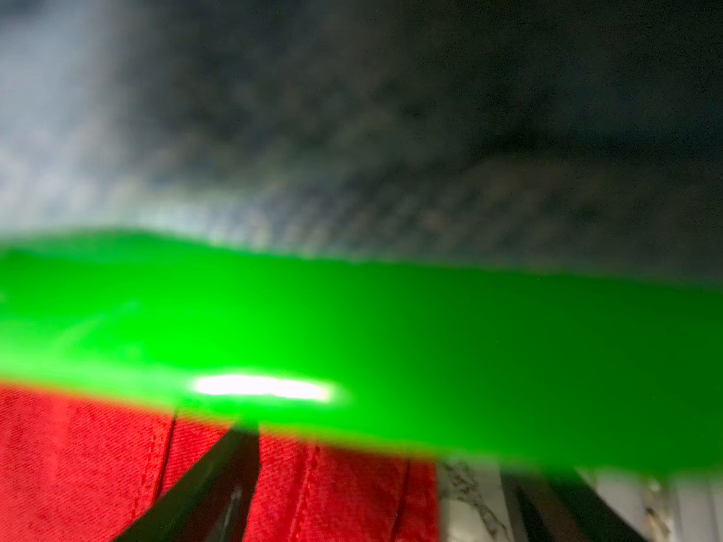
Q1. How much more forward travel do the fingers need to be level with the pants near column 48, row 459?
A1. Approximately 22 mm

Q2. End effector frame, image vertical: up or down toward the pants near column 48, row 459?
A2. Down

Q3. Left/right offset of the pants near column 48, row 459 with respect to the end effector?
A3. Left: 150 mm

